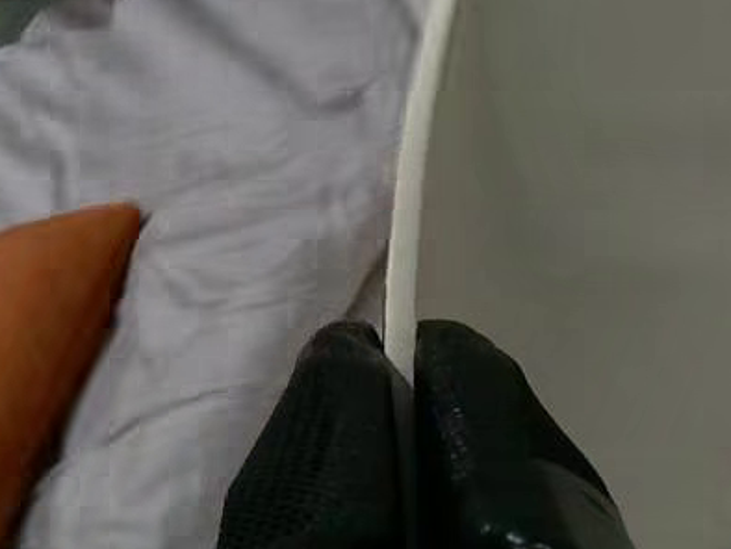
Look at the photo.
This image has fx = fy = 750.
[INFO] deeper of pixel (371, 21) and pixel (99, 97): pixel (99, 97)
[INFO] sensor-to-pixel (273, 438) distance: 0.072 metres
[INFO] nearest to cam (pixel (127, 371)|pixel (294, 457)): pixel (294, 457)
[INFO] distance from camera to pixel (54, 464): 0.486 metres
[INFO] pixel (373, 459) depth (from camera): 0.067 metres
